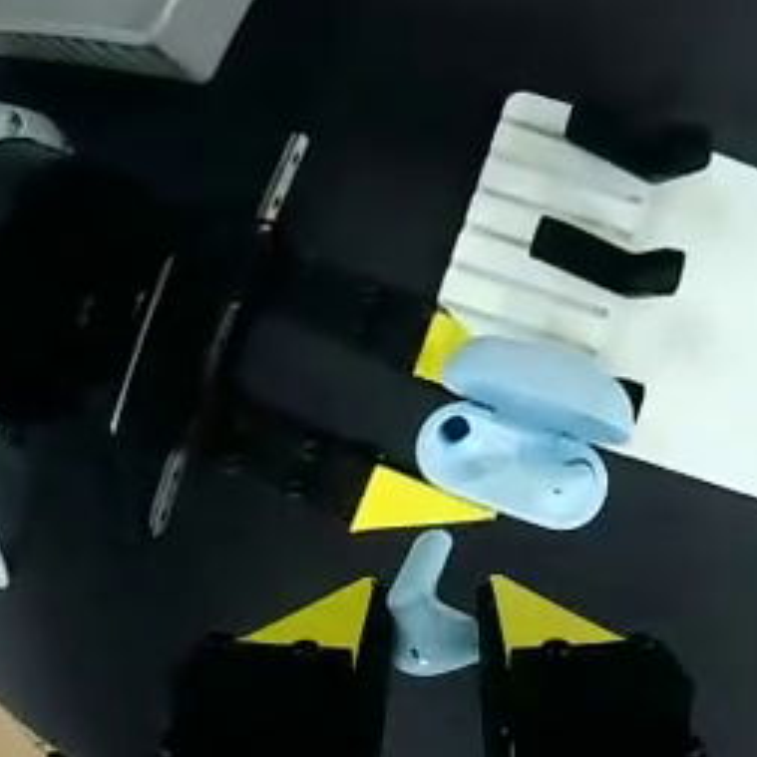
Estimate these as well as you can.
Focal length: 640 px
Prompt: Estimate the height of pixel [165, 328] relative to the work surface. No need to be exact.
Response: It's 15 cm up.

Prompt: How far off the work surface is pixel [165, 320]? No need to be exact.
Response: Its height is 15 cm.

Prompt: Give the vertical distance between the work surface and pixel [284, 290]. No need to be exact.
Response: It's 13 cm up.

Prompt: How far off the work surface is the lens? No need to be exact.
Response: The camera is at 30 cm.

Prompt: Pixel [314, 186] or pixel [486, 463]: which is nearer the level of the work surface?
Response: It's pixel [314, 186].

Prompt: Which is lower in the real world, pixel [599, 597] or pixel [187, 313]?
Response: It's pixel [599, 597].

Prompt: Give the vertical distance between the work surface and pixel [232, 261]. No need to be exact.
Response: Its height is 14 cm.

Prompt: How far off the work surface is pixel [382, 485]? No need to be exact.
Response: Its height is 14 cm.

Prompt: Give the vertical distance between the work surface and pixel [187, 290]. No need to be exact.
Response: Its height is 15 cm.

